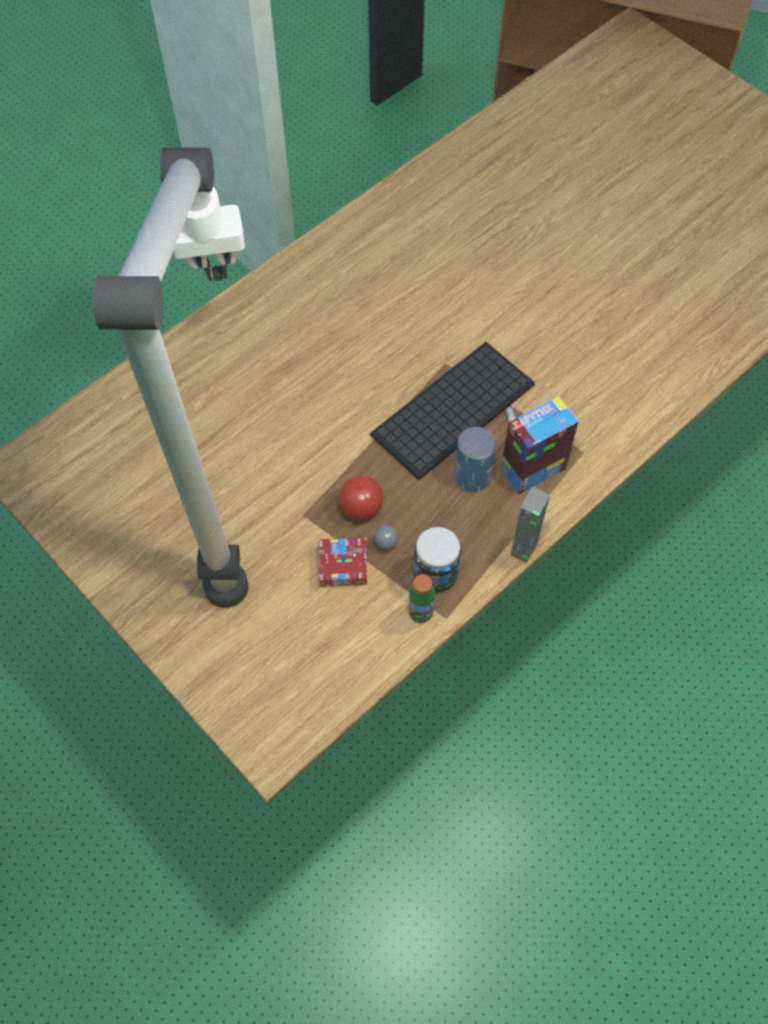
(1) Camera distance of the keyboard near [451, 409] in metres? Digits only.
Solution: 2.10
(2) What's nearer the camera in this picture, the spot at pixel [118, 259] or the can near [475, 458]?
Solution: can near [475, 458]
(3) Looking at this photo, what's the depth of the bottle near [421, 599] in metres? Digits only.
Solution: 1.84
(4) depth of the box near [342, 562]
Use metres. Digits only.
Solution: 1.94
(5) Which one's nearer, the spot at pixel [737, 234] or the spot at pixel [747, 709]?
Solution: spot at pixel [737, 234]
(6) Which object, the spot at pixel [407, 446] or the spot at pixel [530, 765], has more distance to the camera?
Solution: spot at pixel [530, 765]
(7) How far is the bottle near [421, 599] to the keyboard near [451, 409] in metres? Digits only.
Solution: 0.43
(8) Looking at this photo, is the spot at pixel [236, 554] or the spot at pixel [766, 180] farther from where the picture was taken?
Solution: spot at pixel [766, 180]
